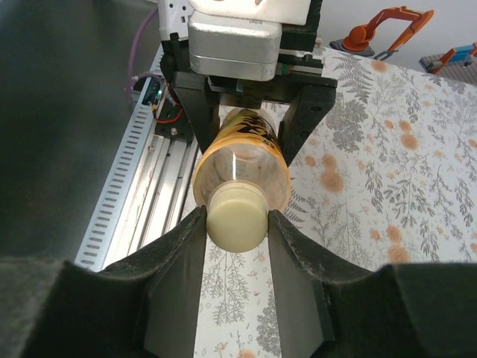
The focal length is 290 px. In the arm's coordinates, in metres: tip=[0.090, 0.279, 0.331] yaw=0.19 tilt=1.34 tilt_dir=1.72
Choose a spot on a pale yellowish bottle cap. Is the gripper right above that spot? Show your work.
Pale yellowish bottle cap: pixel (237, 215)
Where the gripper would land: (236, 215)
Error right in the picture: about -0.002 m
Error up in the picture: about -0.004 m
Picture right, in the arm's axes = (cos(yaw), sin(yaw)) = (cos(0.19), sin(0.19)) = (0.982, 0.189)
Picture up, in the arm's axes = (-sin(yaw), cos(yaw)) = (-0.189, 0.982)
Move = error right * picture right + error up * picture up = -0.002 * (0.982, 0.189) + (-0.004) * (-0.189, 0.982) = (-0.001, -0.004) m
Target = tip + move = (0.090, 0.279) + (-0.001, -0.004) = (0.089, 0.275) m
Length of the move = sqrt((-0.001)^2 + (-0.004)^2) = 0.004 m
Lined up (within 0.02 m)? 0.004 < 0.02, so yes
